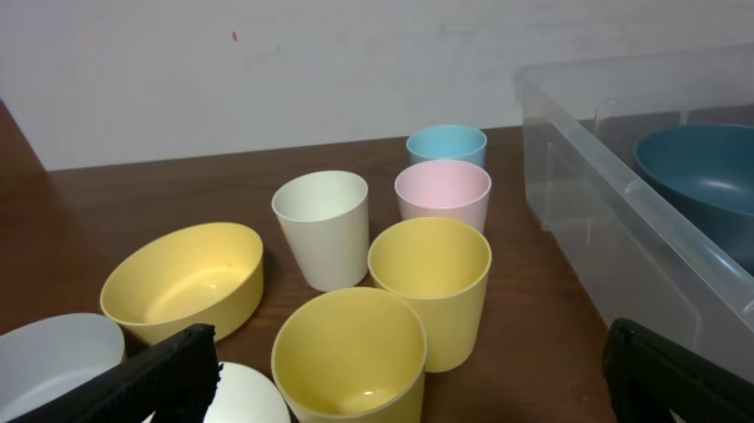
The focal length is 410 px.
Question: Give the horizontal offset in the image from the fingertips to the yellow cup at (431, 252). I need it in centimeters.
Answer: Right by 2.1 centimetres.

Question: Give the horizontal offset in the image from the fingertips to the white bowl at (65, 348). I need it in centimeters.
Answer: Left by 24.3 centimetres.

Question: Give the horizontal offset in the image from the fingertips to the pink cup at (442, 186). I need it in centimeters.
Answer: Right by 3.5 centimetres.

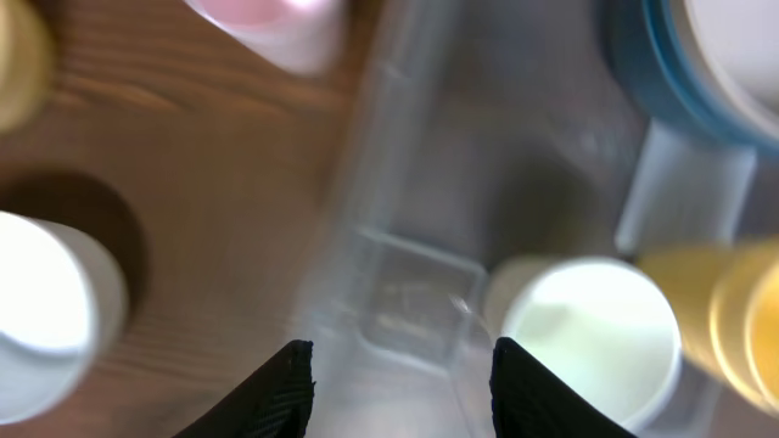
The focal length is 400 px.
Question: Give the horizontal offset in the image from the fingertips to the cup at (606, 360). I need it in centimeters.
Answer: Right by 10.4 centimetres.

